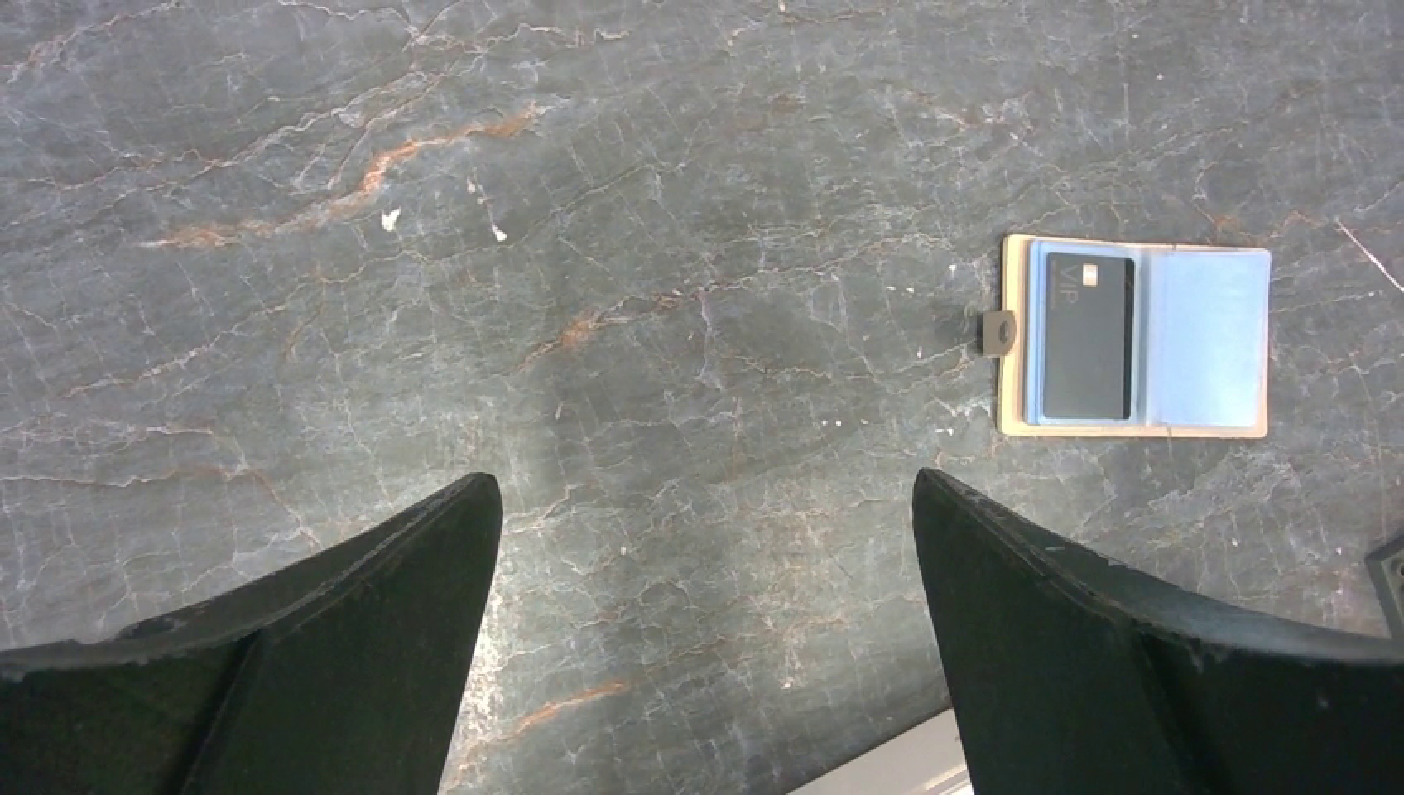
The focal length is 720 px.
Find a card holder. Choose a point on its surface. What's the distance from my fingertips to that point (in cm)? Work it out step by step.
Where the fingertips would meet: pixel (704, 489), depth ≈ 14.9 cm
Card holder: pixel (1196, 285), depth ≈ 37.9 cm
Forward = object depth - fingertip depth = 37.9 - 14.9 = 23.0 cm
Right of the fingertips ≈ 26.0 cm
Down from the fingertips ≈ -8.0 cm
Straight-line distance = √(forward² + right² + down²) = √(23.0² + 26.0² + (-8.0)²) = 35.6 cm
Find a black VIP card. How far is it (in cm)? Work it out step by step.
Pixel: (1090, 282)
Edge pixels: (1086, 417), (1089, 257)
Span in the image = √((1089 - 1086)² + (417 - 257)²) = 160 px
Actual span ≈ 8.4 cm
Distance = focal length × actual span / span in the image = 720 × 8.4 / 160 = 37.8 cm
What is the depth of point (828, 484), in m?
0.357
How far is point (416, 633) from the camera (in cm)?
10.6
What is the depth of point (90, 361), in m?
0.299
